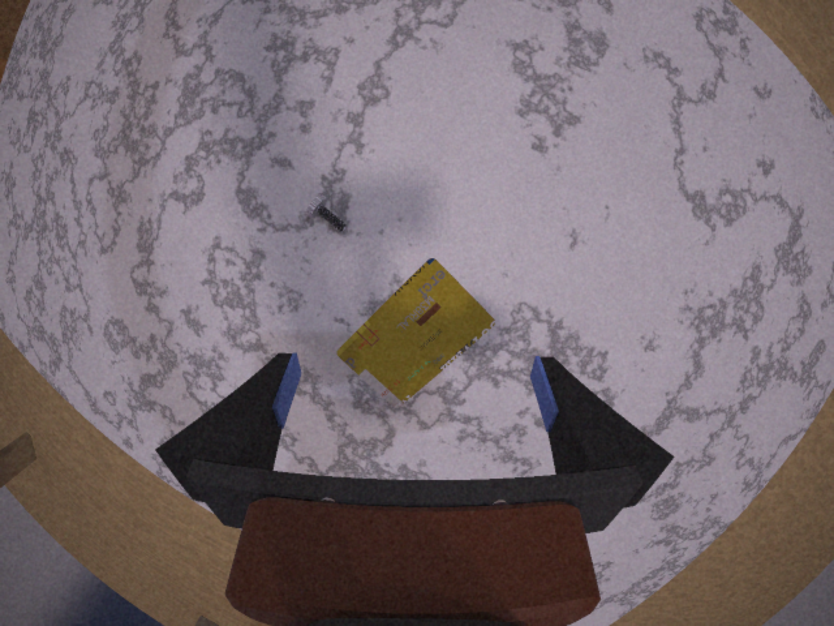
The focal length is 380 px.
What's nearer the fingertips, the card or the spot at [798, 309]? The card
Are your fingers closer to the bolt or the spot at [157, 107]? The bolt
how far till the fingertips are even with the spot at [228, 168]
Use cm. ~13.2 cm
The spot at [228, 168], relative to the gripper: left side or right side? Left
